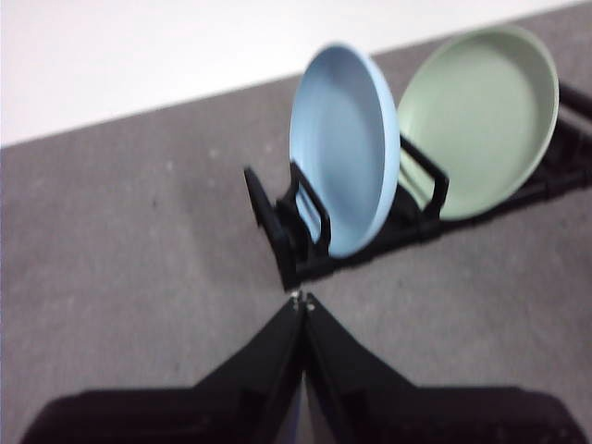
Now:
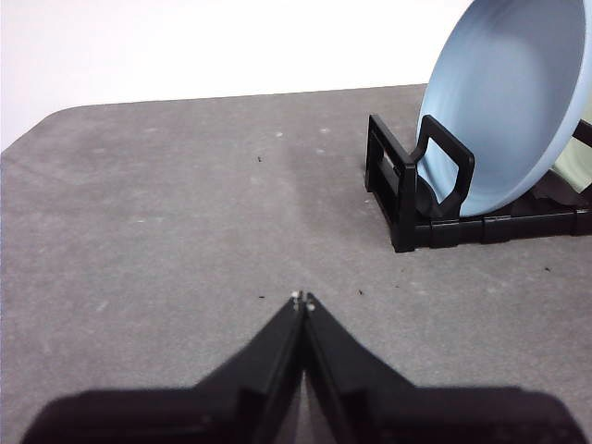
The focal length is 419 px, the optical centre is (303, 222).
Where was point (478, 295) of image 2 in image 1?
[349, 323]
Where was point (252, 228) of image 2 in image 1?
[159, 293]
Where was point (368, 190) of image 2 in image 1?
[258, 225]
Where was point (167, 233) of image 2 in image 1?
[82, 315]
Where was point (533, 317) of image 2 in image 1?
[388, 336]
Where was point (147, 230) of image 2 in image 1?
[62, 316]
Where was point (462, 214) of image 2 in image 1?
[330, 255]
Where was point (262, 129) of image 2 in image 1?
[152, 162]
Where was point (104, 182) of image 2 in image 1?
[6, 265]
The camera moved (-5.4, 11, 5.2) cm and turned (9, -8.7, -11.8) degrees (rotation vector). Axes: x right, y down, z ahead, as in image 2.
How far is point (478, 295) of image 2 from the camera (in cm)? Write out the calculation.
Same point in image 1: (349, 323)
Lens distortion: small
Corrected for the turn = (349, 323) rotated by (-9, 8.7, 11.8) degrees = (388, 414)
Parallax in y = 414 - 295 = 119 px
Pixels from centre = 414 - 222 = 192 px
Depth = (focal length · move down - pixels from centre · move ahead) / parallax = (419 · 11 - 192 · 5.2) / 119 = (4609 - 998.4) / 119 = 3610.6 / 119 = 30.3 cm
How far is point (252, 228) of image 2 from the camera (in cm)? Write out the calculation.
Same point in image 1: (159, 293)
Lens distortion: small
Corrected for the turn = (159, 293) rotated by (-9, 8.7, 11.8) degrees = (205, 333)
Parallax in y = 333 - 228 = 105 px
Pixels from centre = 333 - 222 = 111 px
Depth = (focal length · move down - pixels from centre · move ahead) / parallax = (419 · 11 - 111 · 5.2) / 105 = (4609 - 577.2) / 105 = 4031.8 / 105 = 38.4 cm
